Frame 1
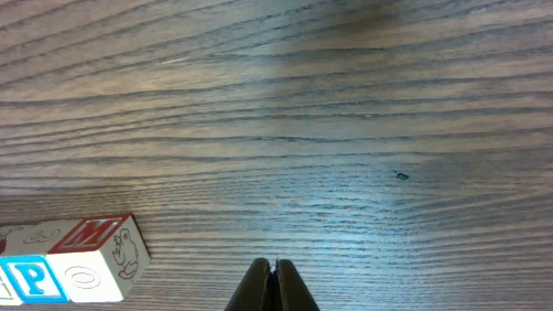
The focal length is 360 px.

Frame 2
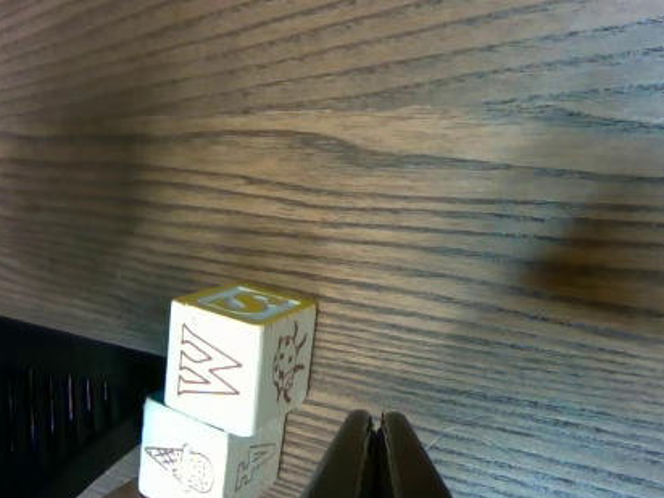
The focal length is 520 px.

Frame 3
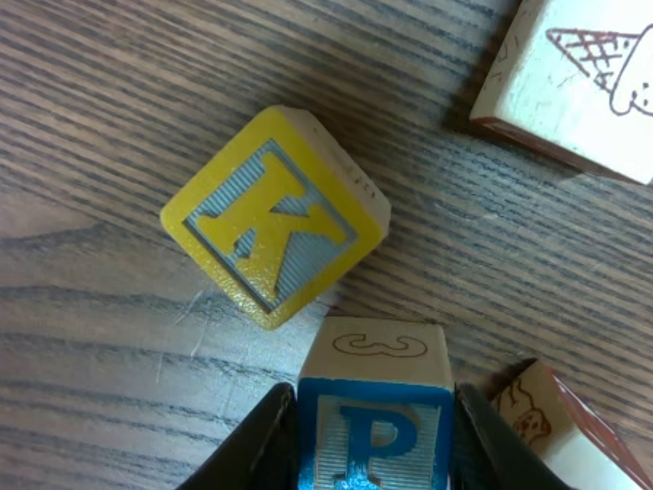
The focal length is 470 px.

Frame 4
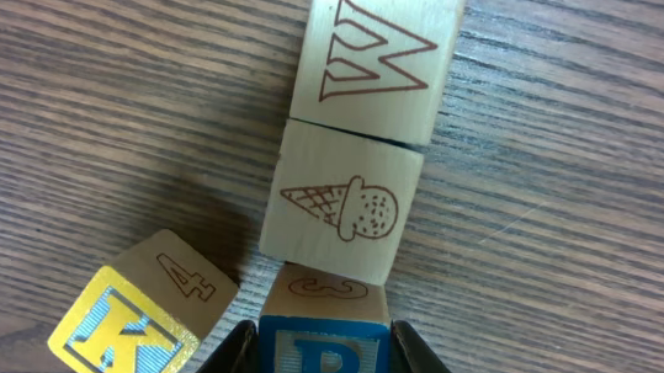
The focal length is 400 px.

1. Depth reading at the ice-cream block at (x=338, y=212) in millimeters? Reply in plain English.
Along the camera's viewing axis, the ice-cream block at (x=338, y=212) is 85 millimeters out.
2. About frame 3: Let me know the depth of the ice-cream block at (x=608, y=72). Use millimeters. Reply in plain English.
The ice-cream block at (x=608, y=72) has a depth from the camera of 70 millimeters.
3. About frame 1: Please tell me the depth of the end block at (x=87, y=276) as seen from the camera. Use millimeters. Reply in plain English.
The range from the camera to the end block at (x=87, y=276) is 166 millimeters.
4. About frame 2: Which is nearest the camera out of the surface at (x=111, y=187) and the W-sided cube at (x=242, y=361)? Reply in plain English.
Between the surface at (x=111, y=187) and the W-sided cube at (x=242, y=361), the one closer to the camera is the W-sided cube at (x=242, y=361).
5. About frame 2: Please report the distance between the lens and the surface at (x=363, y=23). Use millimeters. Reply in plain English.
The camera's distance to the surface at (x=363, y=23) comes out to 140 millimeters.
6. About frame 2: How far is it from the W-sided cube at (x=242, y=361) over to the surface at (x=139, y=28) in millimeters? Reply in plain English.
The W-sided cube at (x=242, y=361) and the surface at (x=139, y=28) are 119 millimeters apart.
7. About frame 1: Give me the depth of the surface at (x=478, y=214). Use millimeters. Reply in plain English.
Relative to the camera, the surface at (x=478, y=214) sits at a depth of 153 millimeters.
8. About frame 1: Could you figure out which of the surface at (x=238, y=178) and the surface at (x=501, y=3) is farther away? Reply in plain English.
As for the surface at (x=238, y=178) and the surface at (x=501, y=3), the farther away is the surface at (x=238, y=178).
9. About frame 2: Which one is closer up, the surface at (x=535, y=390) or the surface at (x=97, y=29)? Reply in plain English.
Comparing how far the surface at (x=535, y=390) and the surface at (x=97, y=29) are from the camera, the nearer is the surface at (x=535, y=390).
